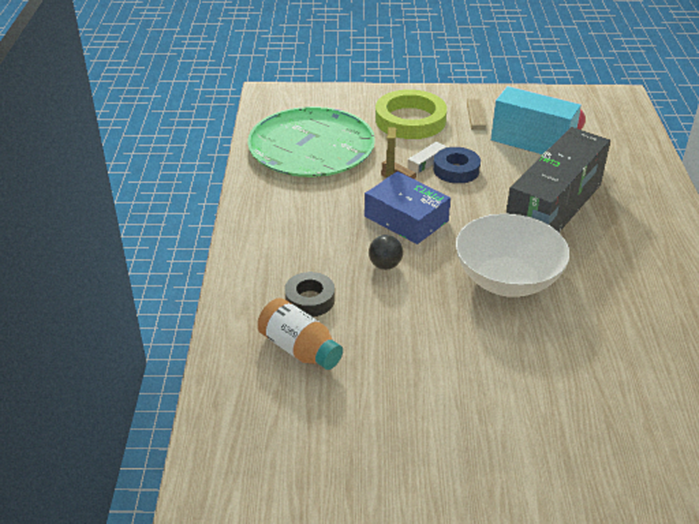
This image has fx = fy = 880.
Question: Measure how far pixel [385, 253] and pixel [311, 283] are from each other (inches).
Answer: 3.8

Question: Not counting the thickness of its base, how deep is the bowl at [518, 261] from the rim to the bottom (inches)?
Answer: 1.8

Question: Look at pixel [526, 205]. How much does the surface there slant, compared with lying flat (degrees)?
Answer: 90

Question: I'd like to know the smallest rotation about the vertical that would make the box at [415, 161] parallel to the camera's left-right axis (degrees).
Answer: 47

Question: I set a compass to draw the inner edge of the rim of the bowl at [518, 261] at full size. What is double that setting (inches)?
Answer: 5.1

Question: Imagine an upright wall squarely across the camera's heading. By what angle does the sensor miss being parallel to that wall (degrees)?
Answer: 40

